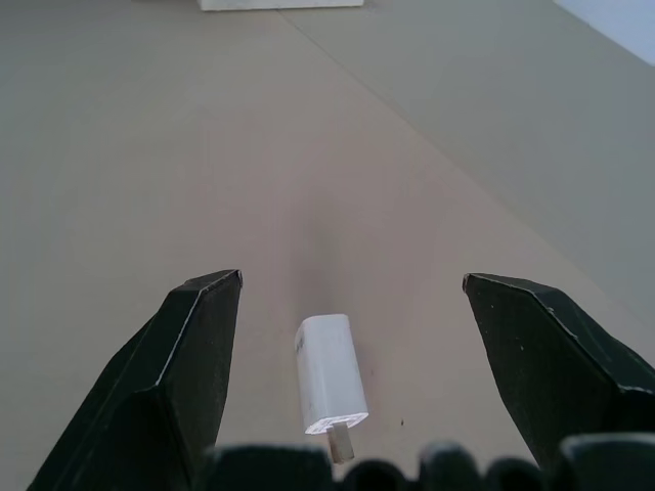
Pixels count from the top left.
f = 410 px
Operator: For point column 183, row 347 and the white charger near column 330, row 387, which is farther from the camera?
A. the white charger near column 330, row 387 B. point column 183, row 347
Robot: A.
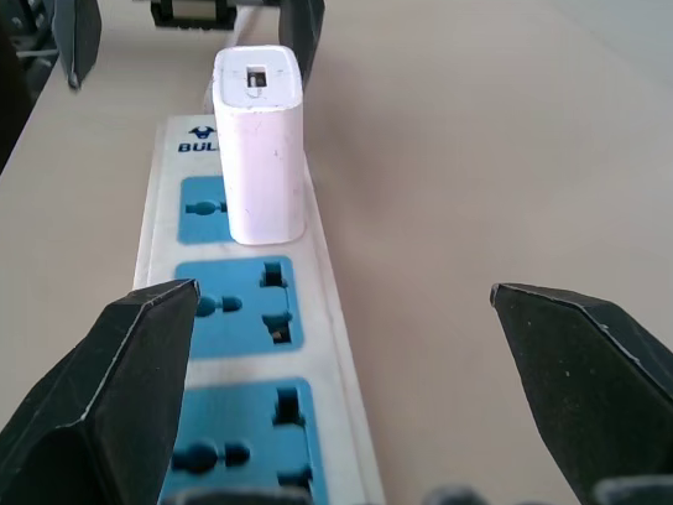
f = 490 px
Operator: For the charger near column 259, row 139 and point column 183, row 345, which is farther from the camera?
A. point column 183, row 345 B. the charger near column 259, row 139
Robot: B.
